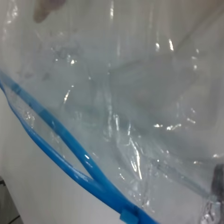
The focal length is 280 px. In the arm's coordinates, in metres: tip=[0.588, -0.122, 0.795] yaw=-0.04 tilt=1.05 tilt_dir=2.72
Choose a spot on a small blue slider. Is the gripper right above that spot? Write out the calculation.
Small blue slider: at (128, 217)
Where the gripper would land: (201, 163)
Gap right in the image ≈ -0.013 m
Gap up in the image ≈ -0.025 m
Image right, in the arm's axes = (cos(yaw), sin(yaw)) = (cos(-0.04), sin(-0.04)) = (0.999, -0.040)
Image up, in the arm's axes = (-sin(yaw), cos(yaw)) = (0.040, 0.999)
Move = gap right * image right + gap up * image up = -0.013 * (0.999, -0.040) + (-0.025) * (0.040, 0.999) = (-0.014, -0.024) m
New position = tip + move = (0.588, -0.122) + (-0.014, -0.024) = (0.574, -0.146) m
Distance to move = sqrt((-0.014)^2 + (-0.024)^2) = 0.028 m
Lined up (within 0.02 m)? 0.028 >= 0.02, so no
